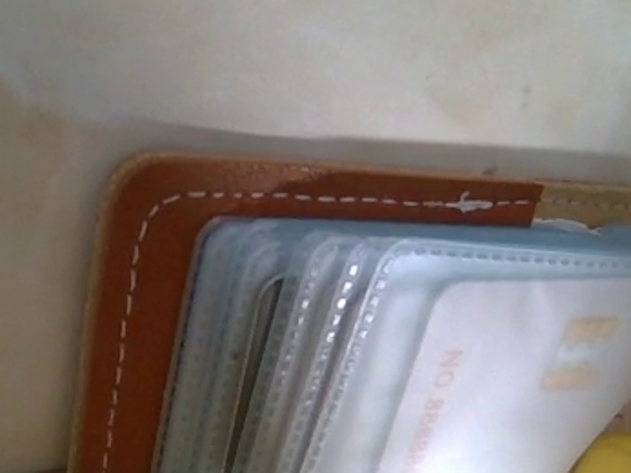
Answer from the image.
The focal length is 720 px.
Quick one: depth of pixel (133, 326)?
76 mm
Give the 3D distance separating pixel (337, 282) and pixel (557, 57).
41 mm
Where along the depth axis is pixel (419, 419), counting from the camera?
91 mm
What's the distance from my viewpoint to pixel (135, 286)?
74 mm
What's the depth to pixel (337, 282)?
78 mm
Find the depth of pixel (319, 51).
77 mm
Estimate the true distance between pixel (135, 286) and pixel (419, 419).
40 mm
